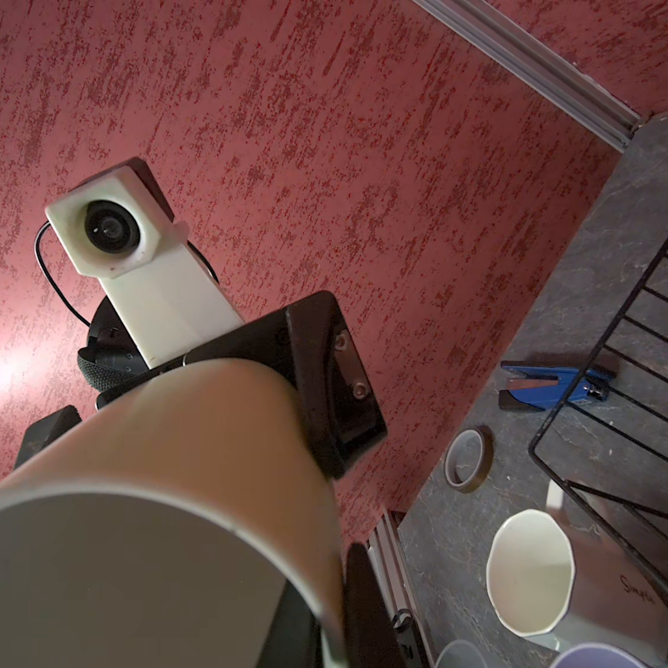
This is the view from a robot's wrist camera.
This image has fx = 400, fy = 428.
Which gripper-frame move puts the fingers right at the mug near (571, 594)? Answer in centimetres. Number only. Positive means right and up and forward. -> 16.5, -16.9, 9.9
